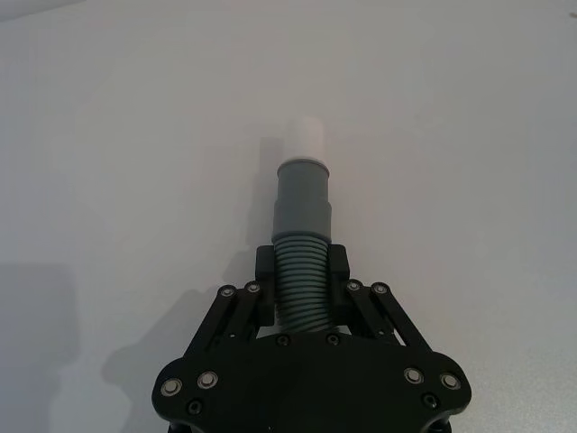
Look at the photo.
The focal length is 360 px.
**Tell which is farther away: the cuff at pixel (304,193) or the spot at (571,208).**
spot at (571,208)

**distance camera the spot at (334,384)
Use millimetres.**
95

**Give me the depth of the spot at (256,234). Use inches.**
7.4

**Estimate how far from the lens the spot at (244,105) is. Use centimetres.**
22.7

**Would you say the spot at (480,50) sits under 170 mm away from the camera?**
nope

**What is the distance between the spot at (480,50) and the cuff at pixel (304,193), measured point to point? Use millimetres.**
189

